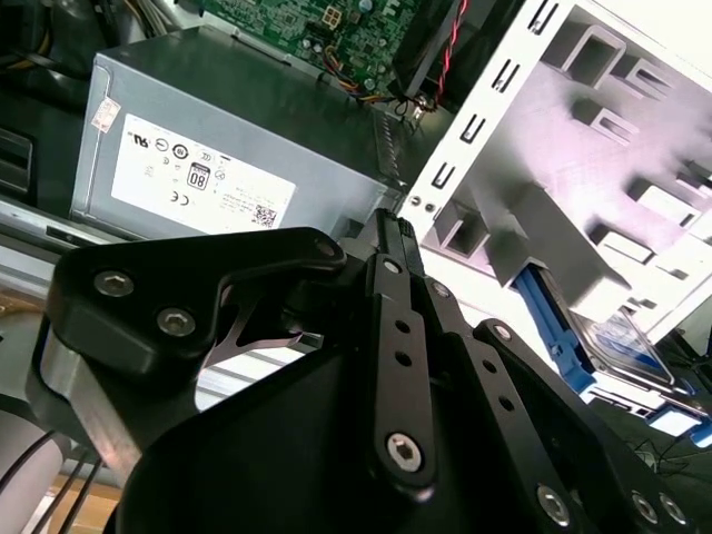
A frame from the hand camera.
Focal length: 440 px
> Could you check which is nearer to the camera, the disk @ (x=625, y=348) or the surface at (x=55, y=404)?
The surface at (x=55, y=404)
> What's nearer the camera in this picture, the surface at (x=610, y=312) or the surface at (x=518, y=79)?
The surface at (x=518, y=79)
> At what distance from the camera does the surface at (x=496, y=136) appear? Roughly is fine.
34 cm
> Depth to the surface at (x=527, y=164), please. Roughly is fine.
35 cm
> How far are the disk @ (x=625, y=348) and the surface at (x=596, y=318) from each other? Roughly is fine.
8 cm
